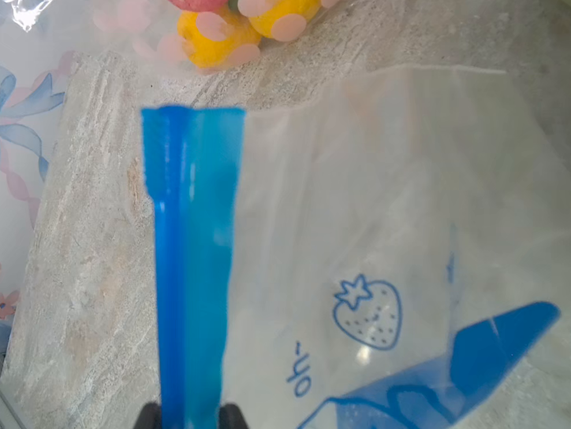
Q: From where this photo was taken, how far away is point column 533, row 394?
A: Estimated at 221 millimeters.
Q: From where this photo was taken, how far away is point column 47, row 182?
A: Estimated at 476 millimeters.
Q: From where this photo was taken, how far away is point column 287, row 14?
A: Estimated at 264 millimeters.
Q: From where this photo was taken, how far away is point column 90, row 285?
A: Estimated at 399 millimeters.
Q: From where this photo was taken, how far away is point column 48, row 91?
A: Estimated at 525 millimeters.
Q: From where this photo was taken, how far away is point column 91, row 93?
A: Estimated at 446 millimeters.
